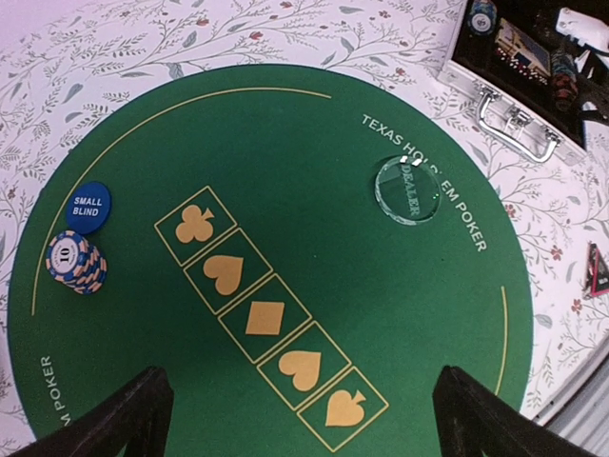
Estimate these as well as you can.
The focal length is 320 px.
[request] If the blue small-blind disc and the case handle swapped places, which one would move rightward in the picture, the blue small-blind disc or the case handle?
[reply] the blue small-blind disc
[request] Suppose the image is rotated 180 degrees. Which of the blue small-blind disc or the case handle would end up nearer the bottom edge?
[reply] the case handle
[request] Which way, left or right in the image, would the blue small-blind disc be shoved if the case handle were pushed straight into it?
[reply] left
